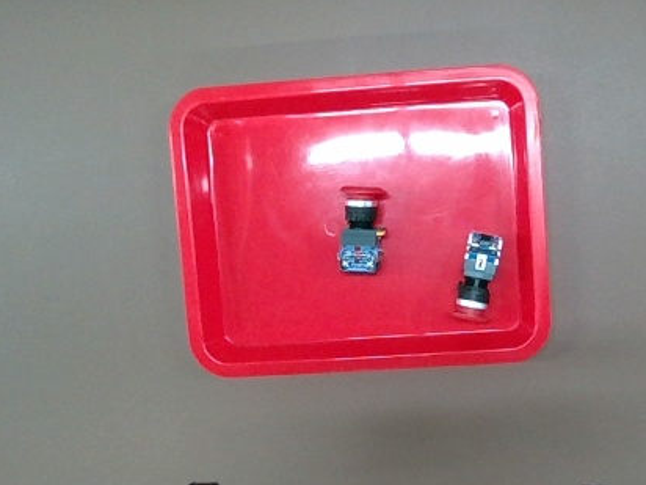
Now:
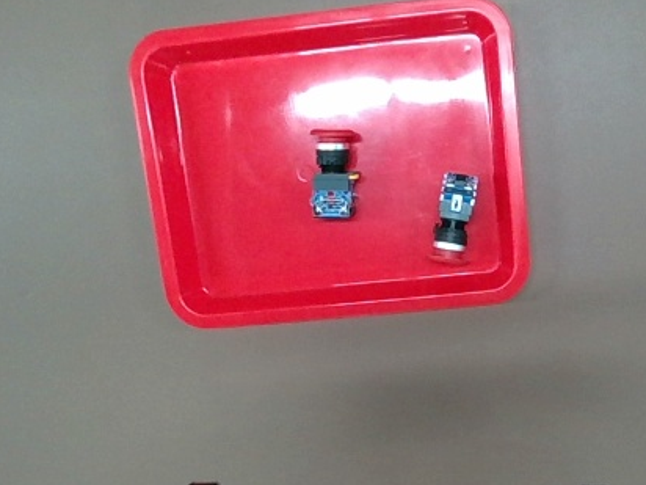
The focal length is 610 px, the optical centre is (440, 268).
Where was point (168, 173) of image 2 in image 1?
[199, 223]
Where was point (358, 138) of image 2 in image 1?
[386, 196]
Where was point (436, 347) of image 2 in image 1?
[455, 403]
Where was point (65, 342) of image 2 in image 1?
[85, 386]
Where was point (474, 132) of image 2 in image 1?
[499, 194]
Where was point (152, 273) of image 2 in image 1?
[177, 321]
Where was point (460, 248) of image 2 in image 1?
[482, 306]
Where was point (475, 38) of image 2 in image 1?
[503, 105]
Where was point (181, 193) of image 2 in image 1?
[210, 243]
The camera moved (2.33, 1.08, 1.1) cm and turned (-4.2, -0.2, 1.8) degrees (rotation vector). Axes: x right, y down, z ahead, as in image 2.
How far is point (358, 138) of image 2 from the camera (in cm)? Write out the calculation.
Same point in image 1: (386, 196)
Lens distortion: small
With the camera's turn undone = (386, 196) rotated by (4.2, 0.2, -1.8) degrees = (385, 152)
Disparity in x = 385 - 358 = 27 px
Pixels from centre = 385 - 440 = -55 px
Depth = (focal length * move right - pixels from centre * move ahead) / disparity = (610 * 2.33 - (-55) * 1.1) / 27 = (1421.3 - (-60.5)) / 27 = 1481.8 / 27 = 54.9 cm
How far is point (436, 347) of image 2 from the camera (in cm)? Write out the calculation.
Same point in image 1: (455, 403)
Lens distortion: small
With the camera's turn undone = (455, 403) rotated by (4.2, 0.2, -1.8) degrees = (460, 356)
Disparity in x = 460 - 436 = 24 px
Pixels from centre = 460 - 440 = 20 px
Depth = (focal length * move right - pixels from centre * move ahead) / disparity = (610 * 2.33 - 20 * 1.1) / 24 = (1421.3 - 22) / 24 = 1399.3 / 24 = 58.3 cm
